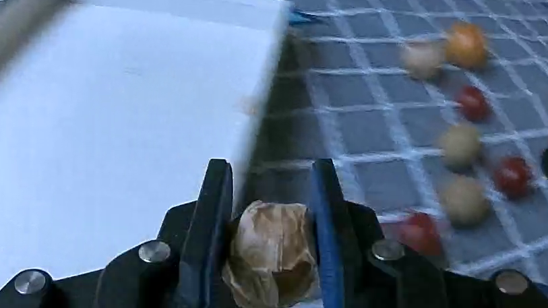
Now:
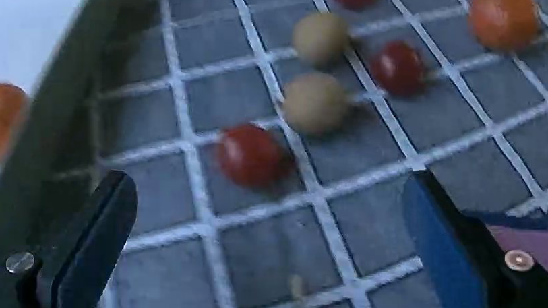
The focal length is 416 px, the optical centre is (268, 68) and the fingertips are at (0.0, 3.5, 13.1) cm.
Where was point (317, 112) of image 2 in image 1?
[471, 208]
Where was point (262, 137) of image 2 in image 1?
[436, 224]
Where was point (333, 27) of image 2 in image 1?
[472, 139]
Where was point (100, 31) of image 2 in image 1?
[265, 102]
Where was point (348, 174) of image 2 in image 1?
[480, 257]
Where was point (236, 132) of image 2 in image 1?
[413, 216]
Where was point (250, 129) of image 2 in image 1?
[422, 215]
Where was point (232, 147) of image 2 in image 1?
[411, 228]
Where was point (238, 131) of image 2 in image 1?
[414, 216]
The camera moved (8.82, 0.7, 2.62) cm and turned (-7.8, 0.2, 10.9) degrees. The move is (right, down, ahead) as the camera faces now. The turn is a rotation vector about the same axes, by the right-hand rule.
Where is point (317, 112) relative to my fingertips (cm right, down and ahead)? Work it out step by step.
Match in image 1: (471, 208)
Lens distortion: too large to triangulate
Depth ≈ 15.9 cm
Right of the camera = (x - centre x) * depth / focal length = (317 - 268) * 15.9 / 416 = 1.9 cm
Down from the camera = (y - centre y) * depth / focal length = (112 - 68) * 15.9 / 416 = 1.7 cm
Offset = (right, down, depth) - fingertips = (1.9, 1.7, 15.9) - (0.0, 3.5, 13.1) = (1.9, -1.8, 2.8) cm
Between the fingers? no
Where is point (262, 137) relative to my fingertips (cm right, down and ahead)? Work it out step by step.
Match in image 1: (436, 224)
Lens distortion: too large to triangulate
Depth ≈ 15.2 cm
Right of the camera = (x - centre x) * depth / focal length = (262 - 268) * 15.2 / 416 = -0.2 cm
Down from the camera = (y - centre y) * depth / focal length = (137 - 68) * 15.2 / 416 = 2.5 cm
Offset = (right, down, depth) - fingertips = (-0.2, 2.5, 15.2) - (0.0, 3.5, 13.1) = (-0.2, -1.0, 2.1) cm
Between the fingers? no
